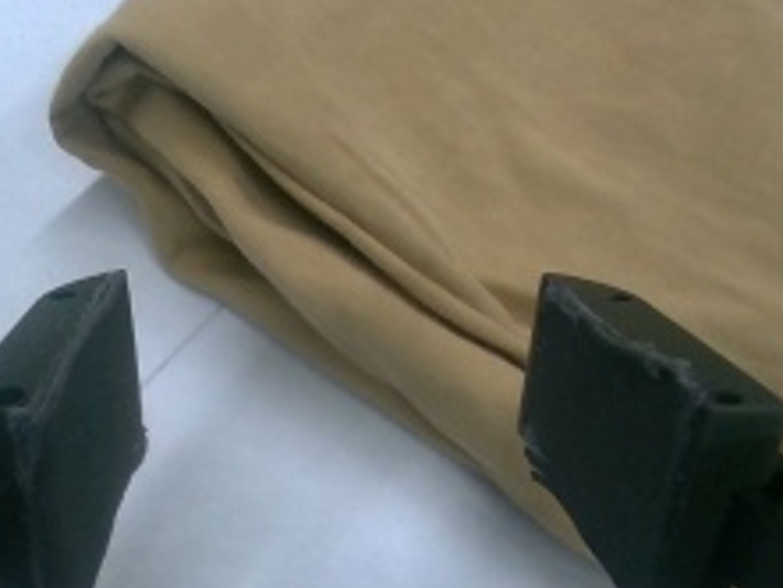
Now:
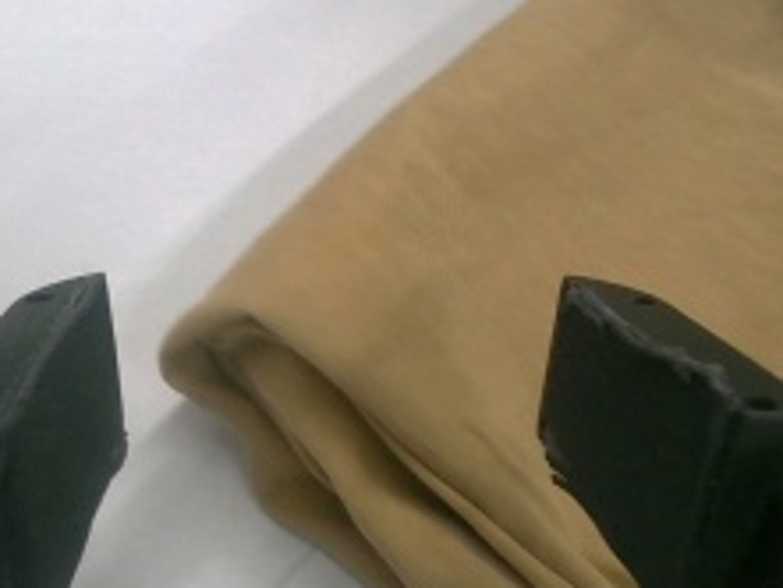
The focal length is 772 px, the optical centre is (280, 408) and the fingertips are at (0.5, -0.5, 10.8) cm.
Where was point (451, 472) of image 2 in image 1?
[317, 181]
